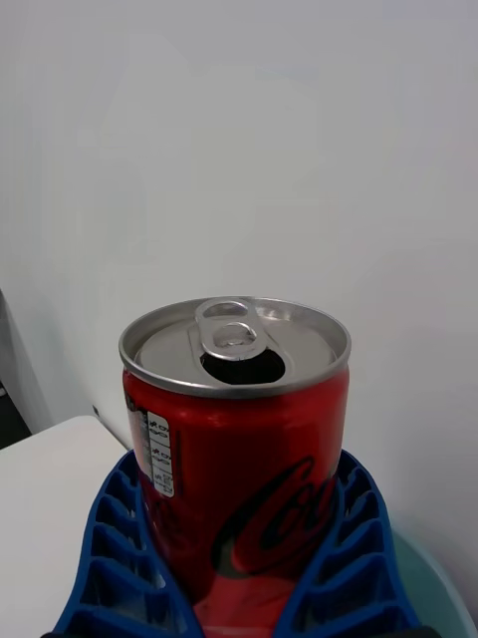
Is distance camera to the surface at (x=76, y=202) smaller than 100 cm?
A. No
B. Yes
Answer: B
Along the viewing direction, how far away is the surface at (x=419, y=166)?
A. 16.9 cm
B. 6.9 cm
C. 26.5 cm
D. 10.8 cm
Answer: A
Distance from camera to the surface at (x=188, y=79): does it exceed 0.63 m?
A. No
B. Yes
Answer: A
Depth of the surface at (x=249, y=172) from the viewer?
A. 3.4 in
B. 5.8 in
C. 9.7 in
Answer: C
